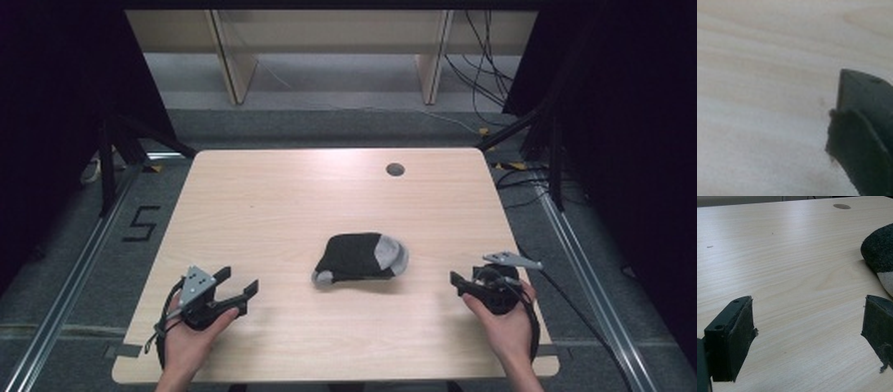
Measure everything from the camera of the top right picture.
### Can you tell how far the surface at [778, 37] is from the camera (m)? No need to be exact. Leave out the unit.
0.17

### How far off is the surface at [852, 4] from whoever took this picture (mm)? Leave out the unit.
180

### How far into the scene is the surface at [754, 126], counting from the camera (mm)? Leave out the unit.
151

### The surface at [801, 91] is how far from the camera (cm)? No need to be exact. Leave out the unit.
16

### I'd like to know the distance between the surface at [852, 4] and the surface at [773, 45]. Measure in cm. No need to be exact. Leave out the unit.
4

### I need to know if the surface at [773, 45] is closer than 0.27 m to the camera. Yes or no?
yes

